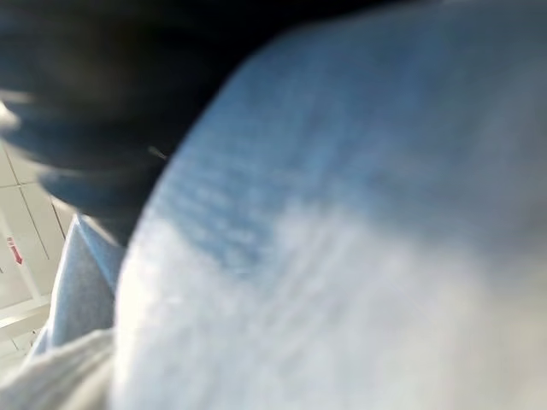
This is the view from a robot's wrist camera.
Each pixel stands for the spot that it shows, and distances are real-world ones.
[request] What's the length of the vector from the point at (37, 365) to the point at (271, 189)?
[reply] 7.1 centimetres
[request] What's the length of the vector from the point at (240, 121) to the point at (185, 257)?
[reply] 3.5 centimetres
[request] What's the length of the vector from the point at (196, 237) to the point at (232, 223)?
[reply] 1.0 centimetres
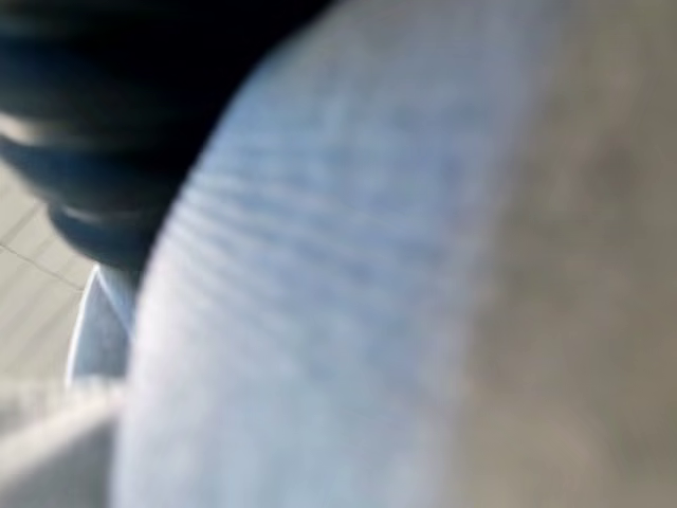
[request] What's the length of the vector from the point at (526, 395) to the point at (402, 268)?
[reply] 2.5 centimetres
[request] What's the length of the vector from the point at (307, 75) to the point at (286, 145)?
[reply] 1.2 centimetres
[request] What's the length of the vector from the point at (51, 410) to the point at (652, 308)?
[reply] 9.6 centimetres
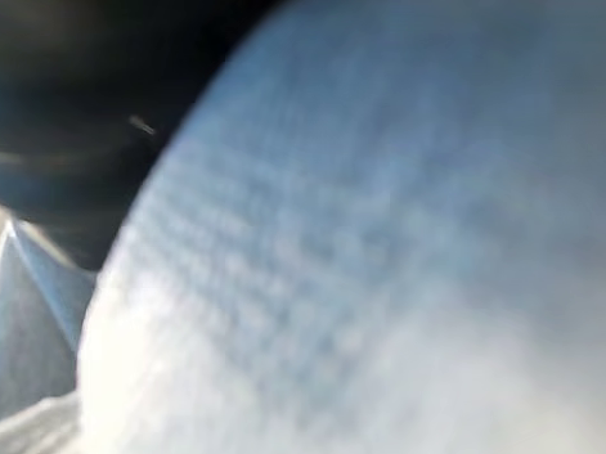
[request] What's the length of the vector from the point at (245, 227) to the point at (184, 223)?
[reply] 1.3 centimetres
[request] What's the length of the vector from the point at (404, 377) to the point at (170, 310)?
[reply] 3.8 centimetres
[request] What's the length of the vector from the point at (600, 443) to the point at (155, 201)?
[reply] 7.0 centimetres
